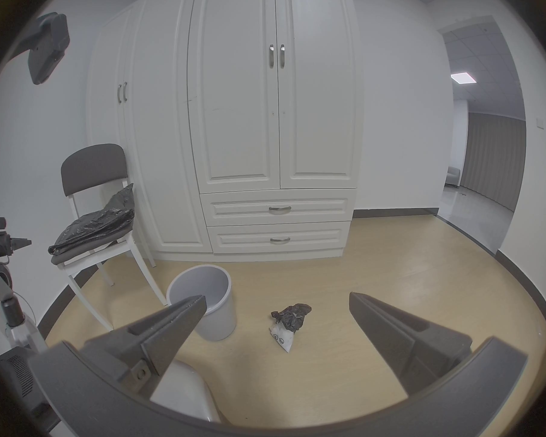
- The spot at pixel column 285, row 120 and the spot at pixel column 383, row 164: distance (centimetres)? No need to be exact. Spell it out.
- one hundred thirteen centimetres
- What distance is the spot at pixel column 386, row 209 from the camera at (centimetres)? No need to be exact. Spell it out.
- one hundred thirty-nine centimetres
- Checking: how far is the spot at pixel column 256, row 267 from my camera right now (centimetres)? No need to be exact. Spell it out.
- eighty-eight centimetres
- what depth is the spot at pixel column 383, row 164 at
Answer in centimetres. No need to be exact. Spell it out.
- one hundred nineteen centimetres
